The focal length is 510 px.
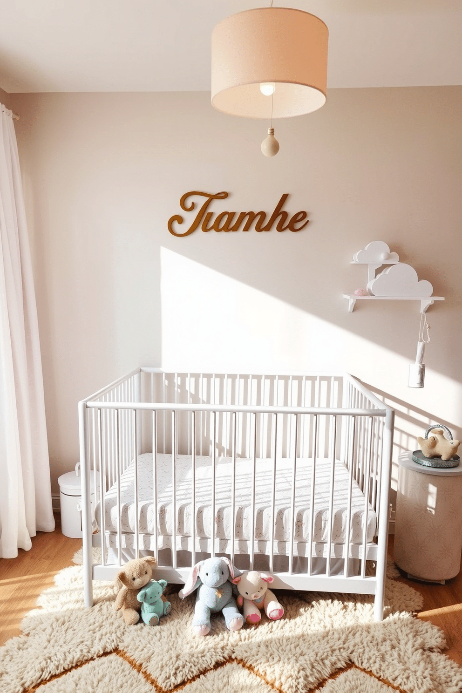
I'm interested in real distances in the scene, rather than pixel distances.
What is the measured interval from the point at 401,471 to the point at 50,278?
217 cm

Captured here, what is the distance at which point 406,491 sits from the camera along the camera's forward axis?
2.41 m

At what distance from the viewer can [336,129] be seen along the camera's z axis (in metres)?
2.77

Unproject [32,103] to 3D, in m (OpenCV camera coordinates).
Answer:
(-1.12, -1.36, 2.88)

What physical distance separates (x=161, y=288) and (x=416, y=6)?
176 centimetres

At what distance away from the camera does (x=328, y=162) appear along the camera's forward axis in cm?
279

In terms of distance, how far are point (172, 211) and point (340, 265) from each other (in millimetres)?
986

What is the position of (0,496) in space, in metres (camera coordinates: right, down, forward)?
(-1.14, 0.74, 2.54)

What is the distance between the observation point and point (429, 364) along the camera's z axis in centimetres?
285

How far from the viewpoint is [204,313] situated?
115 inches

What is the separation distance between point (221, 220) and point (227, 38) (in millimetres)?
1426

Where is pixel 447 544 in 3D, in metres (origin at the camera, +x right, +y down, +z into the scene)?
(0.98, 0.90, 2.32)

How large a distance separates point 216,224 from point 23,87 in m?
1.29

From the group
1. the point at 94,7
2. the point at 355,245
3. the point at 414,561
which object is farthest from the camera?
the point at 355,245

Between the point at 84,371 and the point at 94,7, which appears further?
the point at 84,371

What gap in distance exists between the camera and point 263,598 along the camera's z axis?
6.88 feet

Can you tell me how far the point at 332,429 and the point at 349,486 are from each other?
0.31 meters

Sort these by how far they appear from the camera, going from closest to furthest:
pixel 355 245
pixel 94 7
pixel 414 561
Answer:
pixel 94 7 < pixel 414 561 < pixel 355 245

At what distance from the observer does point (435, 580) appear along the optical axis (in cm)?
237

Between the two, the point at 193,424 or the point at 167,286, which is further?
the point at 167,286

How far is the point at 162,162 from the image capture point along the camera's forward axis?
2859mm

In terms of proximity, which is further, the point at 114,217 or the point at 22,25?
the point at 114,217

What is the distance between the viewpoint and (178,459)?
2.78 m
